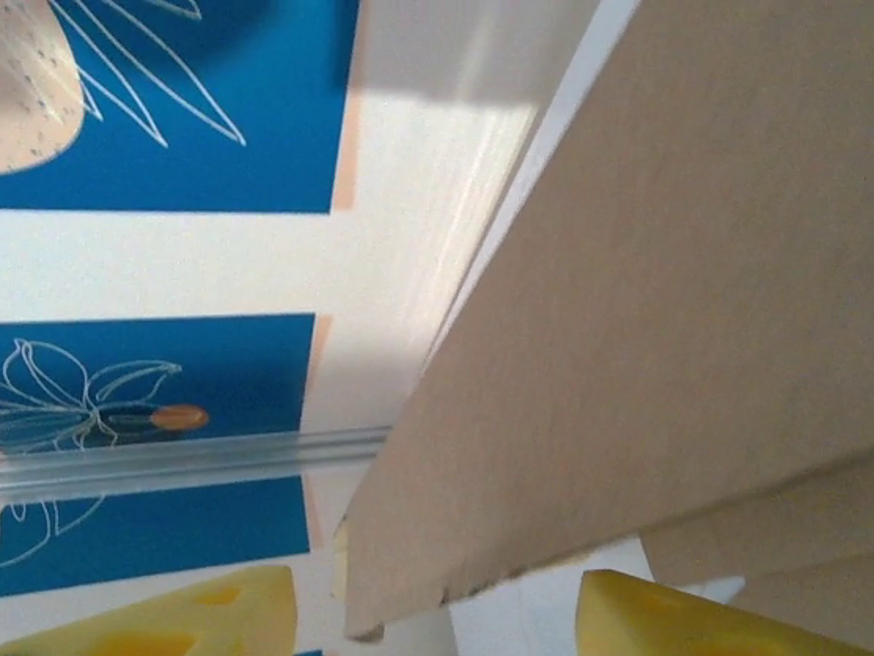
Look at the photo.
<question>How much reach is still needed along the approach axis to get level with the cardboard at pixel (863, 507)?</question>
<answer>3.9 in.</answer>
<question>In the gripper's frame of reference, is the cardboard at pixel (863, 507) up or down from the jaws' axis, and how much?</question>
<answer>2.4 in down.</answer>
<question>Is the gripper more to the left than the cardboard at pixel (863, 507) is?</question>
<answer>Yes.</answer>
